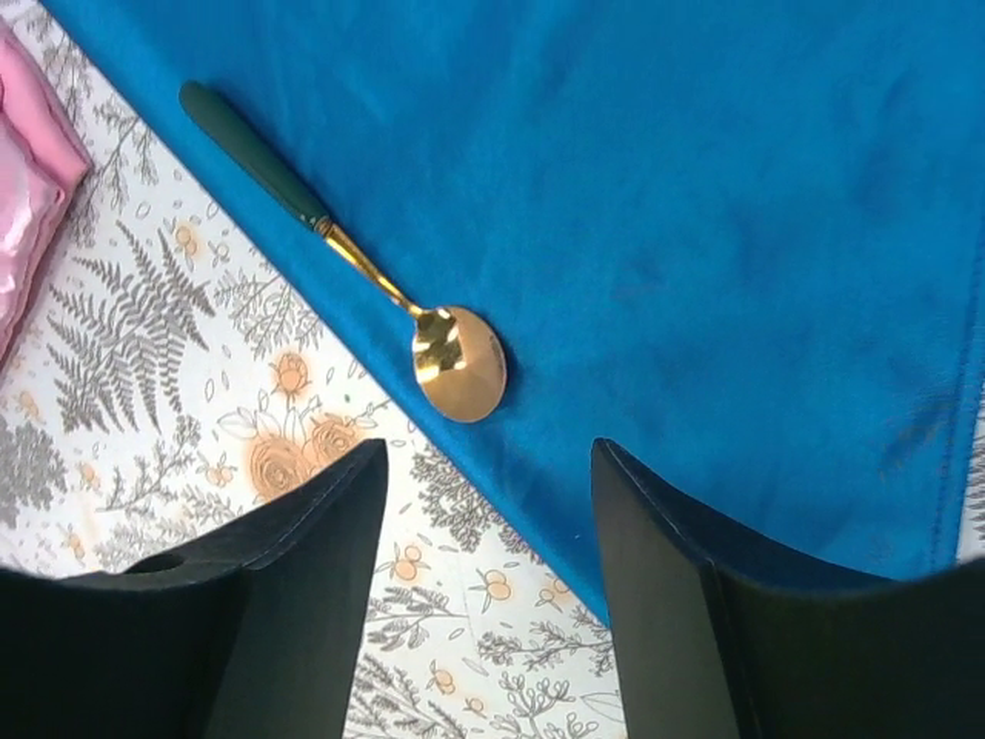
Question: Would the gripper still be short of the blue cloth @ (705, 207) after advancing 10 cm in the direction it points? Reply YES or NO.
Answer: NO

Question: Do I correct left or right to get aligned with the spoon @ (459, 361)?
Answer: Left, I think.

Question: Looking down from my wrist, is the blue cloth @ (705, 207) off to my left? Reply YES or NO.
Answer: NO

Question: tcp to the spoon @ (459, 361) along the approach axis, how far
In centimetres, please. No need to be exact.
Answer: 7 cm forward.

